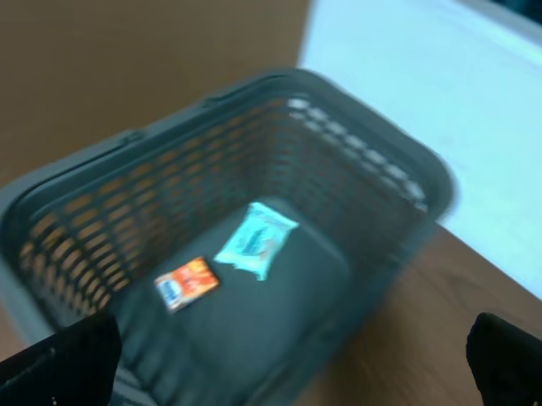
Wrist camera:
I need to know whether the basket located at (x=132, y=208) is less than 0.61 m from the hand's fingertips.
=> yes
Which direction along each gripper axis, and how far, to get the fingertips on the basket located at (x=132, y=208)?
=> left by 0.191 m, then down by 0.125 m, then forward by 0.319 m
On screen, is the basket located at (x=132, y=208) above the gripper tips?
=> yes
